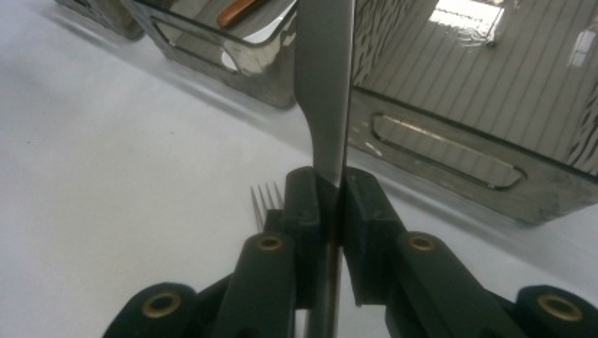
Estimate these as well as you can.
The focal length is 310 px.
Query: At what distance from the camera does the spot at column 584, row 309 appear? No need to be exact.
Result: 5 centimetres
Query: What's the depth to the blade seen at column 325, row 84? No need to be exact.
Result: 8 centimetres
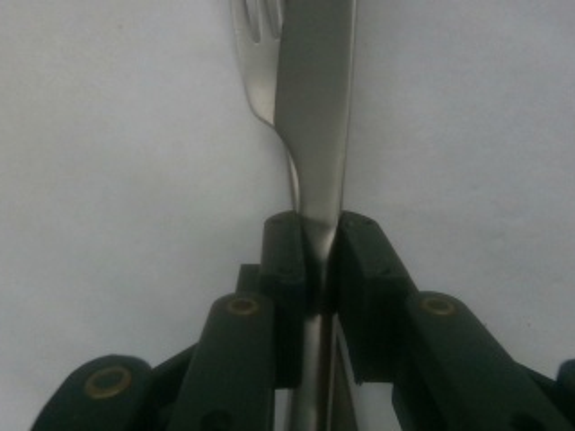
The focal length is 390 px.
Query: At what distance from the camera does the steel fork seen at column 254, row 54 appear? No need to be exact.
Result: 10 centimetres
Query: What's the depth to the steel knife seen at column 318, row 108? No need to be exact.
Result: 9 centimetres
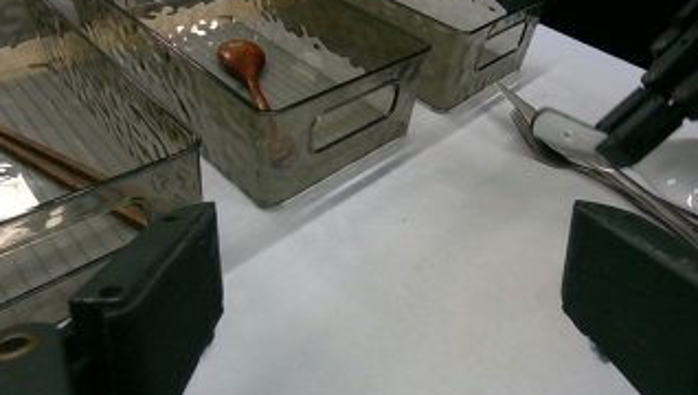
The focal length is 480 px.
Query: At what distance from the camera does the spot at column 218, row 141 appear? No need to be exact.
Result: 31 centimetres
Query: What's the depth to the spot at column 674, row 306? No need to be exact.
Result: 7 centimetres
